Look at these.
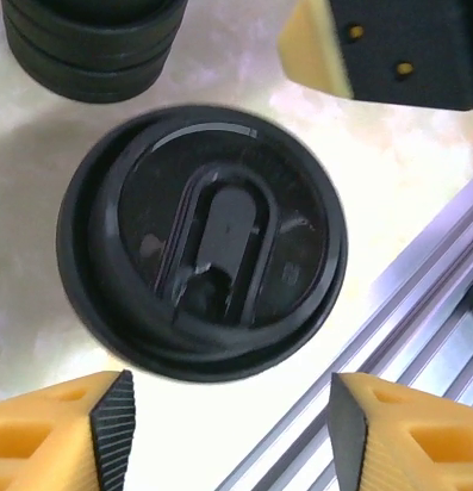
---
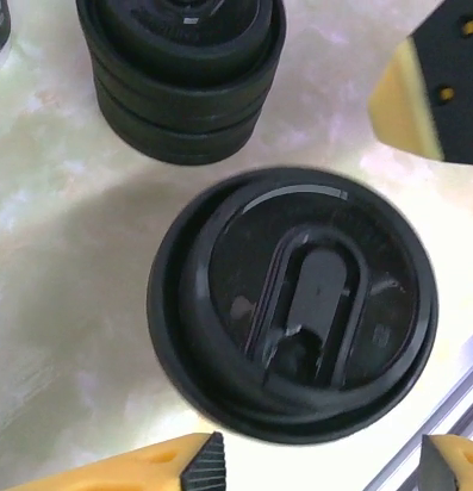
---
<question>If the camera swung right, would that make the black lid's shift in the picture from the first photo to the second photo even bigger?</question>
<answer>No</answer>
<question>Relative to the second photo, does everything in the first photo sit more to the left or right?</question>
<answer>Left</answer>
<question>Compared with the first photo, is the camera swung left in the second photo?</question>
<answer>Yes</answer>
